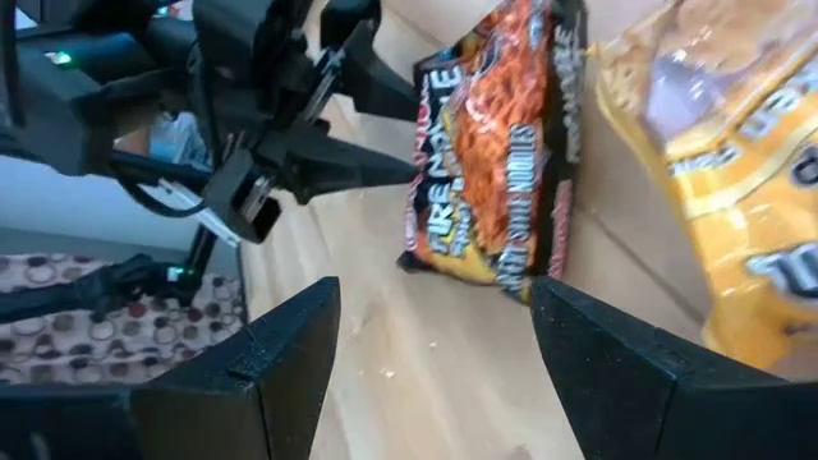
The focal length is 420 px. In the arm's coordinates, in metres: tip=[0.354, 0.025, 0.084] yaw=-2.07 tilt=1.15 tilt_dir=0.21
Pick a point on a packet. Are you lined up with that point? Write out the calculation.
Packet: pixel (499, 84)
Where the gripper would land if lowered straight down: (622, 331)
Gap right in the picture ≈ -0.007 m
Gap up in the picture ≈ 0.098 m
Picture right, in the arm's axes = (cos(yaw), sin(yaw)) = (cos(-2.07), sin(-2.07)) = (-0.479, -0.878)
Picture up, in the arm's axes = (-sin(yaw), cos(yaw)) = (0.878, -0.479)
Move = gap right × picture right + gap up × picture up = -0.007 × (-0.479, -0.878) + 0.098 × (0.878, -0.479) = (0.089, -0.041) m
New position = tip + move = (0.354, 0.025) + (0.089, -0.041) = (0.443, -0.016) m
Distance to move = √(0.089² + (-0.041)²) = 0.098 m
Lined up (within 0.02 m)? 0.098 ≥ 0.02, so no
